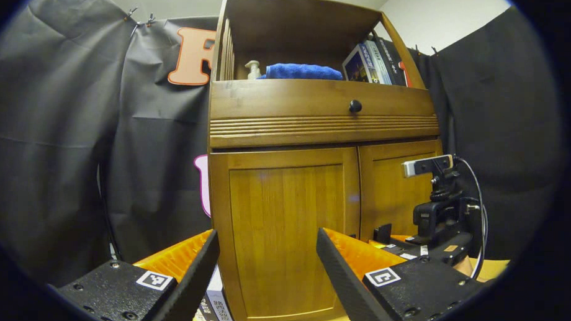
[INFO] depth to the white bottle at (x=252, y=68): 54.0 cm
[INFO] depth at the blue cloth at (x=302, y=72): 37.6 cm
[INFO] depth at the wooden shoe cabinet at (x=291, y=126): 33.7 cm
